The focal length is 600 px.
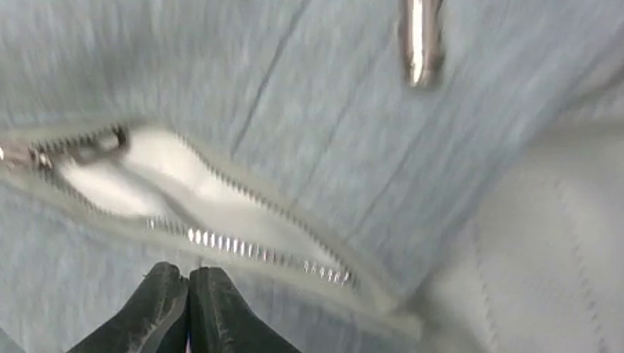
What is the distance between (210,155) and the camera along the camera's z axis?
0.603 feet

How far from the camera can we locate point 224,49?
16.9cm

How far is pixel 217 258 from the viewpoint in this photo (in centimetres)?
18.7

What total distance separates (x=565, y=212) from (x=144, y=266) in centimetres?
12.3

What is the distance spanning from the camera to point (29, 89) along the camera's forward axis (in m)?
0.18

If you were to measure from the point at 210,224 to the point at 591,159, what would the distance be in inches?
4.29

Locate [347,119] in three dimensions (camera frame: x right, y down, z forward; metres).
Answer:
(0.009, -0.015, 0.167)

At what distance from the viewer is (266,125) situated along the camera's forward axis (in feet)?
0.57

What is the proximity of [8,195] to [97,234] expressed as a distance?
1.40 inches

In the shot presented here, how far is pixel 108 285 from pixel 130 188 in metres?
0.03

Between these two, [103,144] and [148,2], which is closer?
[148,2]

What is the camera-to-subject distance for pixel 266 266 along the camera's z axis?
0.18 meters

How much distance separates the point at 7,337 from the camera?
200 millimetres

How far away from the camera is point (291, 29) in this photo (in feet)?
0.54

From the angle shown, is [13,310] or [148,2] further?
[13,310]

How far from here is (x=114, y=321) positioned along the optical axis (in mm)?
97

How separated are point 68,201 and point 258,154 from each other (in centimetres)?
7.0

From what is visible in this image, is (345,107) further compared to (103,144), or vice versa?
(103,144)

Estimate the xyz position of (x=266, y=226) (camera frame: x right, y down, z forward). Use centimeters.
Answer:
(-1.5, 1.5, 18.7)

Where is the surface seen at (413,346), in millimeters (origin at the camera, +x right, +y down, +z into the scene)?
(28, 48, 176)

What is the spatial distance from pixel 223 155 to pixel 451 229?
0.07m
